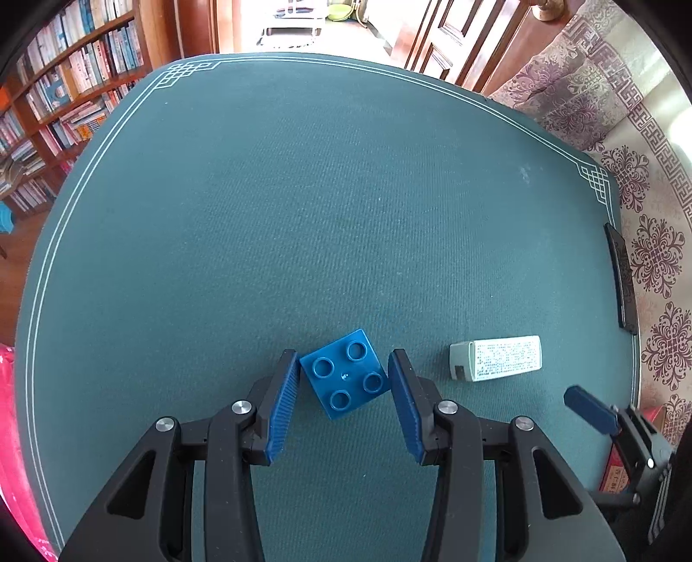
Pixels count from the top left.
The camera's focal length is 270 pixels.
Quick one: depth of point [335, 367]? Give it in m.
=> 0.111 metres
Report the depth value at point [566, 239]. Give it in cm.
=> 21.0 centimetres
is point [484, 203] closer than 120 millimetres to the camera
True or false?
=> false
